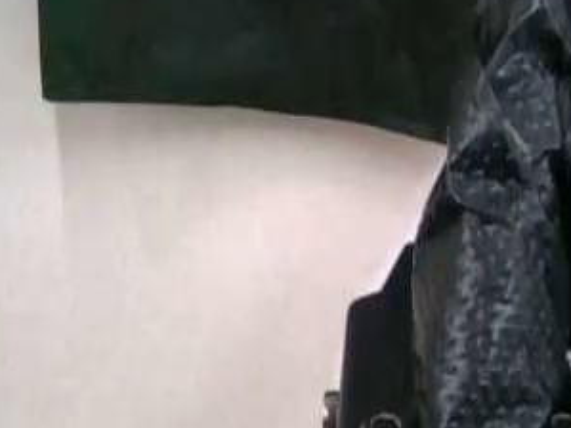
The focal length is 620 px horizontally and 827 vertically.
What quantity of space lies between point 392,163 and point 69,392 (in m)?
0.300

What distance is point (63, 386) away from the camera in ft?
1.741

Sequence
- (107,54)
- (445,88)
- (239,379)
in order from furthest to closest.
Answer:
(239,379) > (445,88) > (107,54)

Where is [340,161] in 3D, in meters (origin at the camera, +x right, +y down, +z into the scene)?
(0.045, -0.030, 0.489)

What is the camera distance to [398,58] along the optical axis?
43.5 centimetres

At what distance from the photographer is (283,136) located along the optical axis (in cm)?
47.2

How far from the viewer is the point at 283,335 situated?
552mm

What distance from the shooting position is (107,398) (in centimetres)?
54.3

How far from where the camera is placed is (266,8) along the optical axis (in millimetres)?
404

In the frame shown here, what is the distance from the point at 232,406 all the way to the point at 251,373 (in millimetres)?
33

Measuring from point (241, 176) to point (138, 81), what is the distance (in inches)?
4.02

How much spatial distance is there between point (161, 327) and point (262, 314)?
8.3cm

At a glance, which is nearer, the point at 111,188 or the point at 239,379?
the point at 111,188

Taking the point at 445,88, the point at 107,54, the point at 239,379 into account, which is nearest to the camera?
the point at 107,54

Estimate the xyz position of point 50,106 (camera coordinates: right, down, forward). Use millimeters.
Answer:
(-149, -51, 434)

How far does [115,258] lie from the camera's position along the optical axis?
48.9 centimetres

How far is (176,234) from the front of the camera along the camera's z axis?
490 mm

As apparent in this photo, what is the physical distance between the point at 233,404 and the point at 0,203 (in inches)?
9.10

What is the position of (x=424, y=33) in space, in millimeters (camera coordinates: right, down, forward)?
(98, -93, 430)

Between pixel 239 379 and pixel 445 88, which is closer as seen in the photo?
pixel 445 88

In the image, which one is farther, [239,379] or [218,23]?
[239,379]

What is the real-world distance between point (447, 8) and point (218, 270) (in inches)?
9.15

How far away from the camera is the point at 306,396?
590mm
